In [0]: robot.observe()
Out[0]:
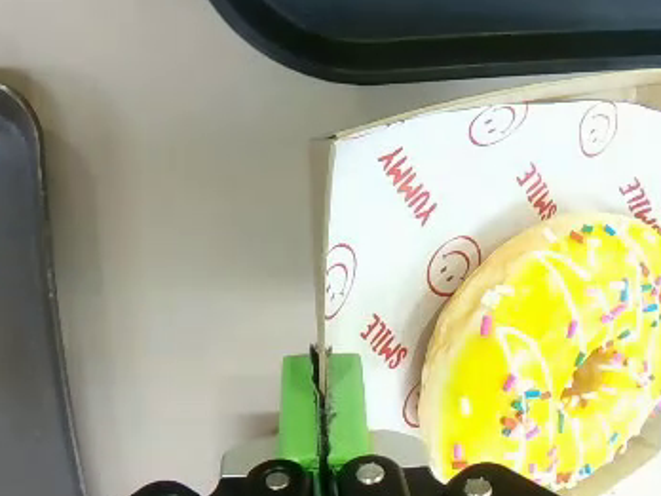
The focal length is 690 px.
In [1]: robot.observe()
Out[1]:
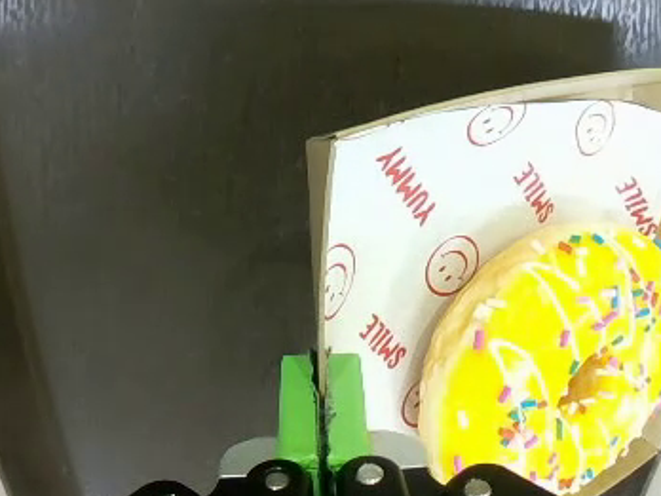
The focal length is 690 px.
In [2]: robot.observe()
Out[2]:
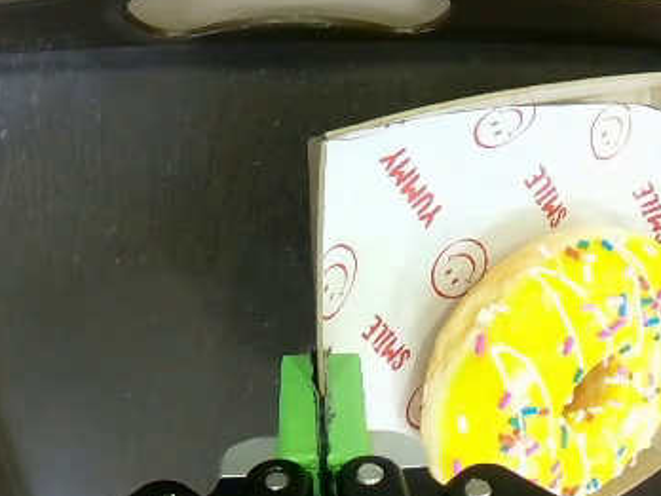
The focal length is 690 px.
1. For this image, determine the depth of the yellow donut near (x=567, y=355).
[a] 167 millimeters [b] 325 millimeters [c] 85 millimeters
a
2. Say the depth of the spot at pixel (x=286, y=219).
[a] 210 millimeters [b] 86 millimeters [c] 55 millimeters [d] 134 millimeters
a
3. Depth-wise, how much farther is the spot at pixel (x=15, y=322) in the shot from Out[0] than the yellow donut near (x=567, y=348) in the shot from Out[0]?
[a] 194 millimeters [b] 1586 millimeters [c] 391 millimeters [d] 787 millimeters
a
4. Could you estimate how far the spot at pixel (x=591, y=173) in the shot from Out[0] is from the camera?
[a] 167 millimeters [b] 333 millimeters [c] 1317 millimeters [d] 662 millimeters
a
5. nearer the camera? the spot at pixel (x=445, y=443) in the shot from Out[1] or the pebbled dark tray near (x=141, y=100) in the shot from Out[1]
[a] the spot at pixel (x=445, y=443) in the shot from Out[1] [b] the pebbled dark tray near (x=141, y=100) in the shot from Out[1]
a
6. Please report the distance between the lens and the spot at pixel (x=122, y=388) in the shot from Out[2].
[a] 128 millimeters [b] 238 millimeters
b
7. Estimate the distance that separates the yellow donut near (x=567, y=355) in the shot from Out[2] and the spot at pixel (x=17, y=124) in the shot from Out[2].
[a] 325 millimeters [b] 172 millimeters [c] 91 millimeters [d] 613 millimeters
b
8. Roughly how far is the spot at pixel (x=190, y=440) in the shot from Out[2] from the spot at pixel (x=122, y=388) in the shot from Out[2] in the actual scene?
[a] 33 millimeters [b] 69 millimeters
a
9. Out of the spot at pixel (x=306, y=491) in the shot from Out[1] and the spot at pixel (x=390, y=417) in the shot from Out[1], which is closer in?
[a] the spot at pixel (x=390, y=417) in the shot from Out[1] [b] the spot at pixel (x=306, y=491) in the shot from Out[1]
b
